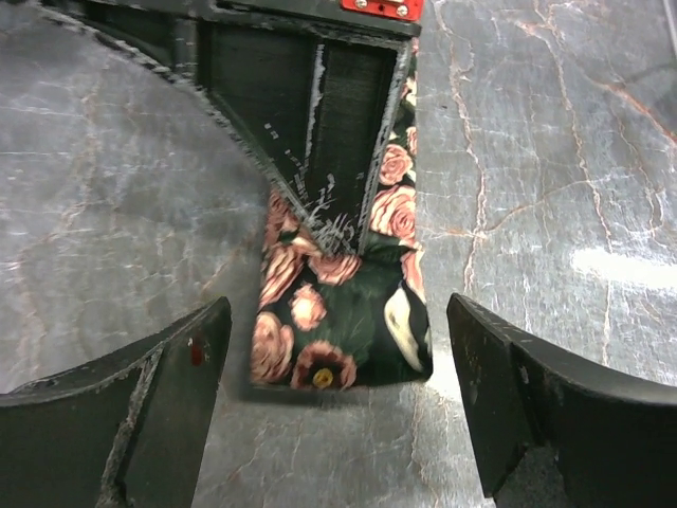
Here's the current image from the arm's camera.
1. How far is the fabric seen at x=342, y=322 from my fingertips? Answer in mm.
8
